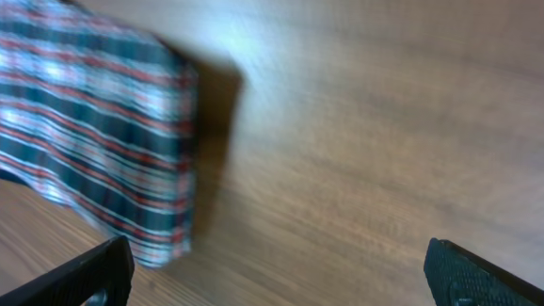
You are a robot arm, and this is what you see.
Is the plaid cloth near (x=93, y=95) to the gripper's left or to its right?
Left
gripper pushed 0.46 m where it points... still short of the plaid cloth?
No
